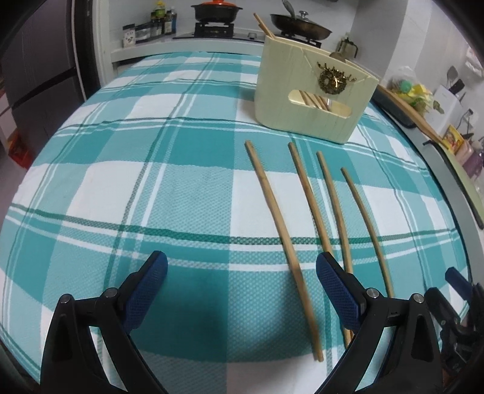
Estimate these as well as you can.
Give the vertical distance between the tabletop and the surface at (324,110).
approx. 4.6 cm

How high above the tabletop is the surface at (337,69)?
approx. 11.0 cm

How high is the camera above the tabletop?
approx. 13.8 cm

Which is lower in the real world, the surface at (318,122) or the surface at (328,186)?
the surface at (328,186)

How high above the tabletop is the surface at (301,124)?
approx. 1.7 cm

